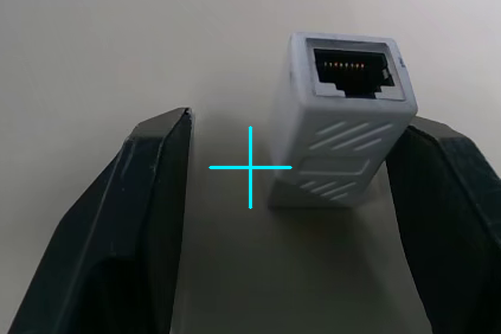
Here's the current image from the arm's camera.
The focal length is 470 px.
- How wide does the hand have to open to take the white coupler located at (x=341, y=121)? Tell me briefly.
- 2.4 centimeters or so.
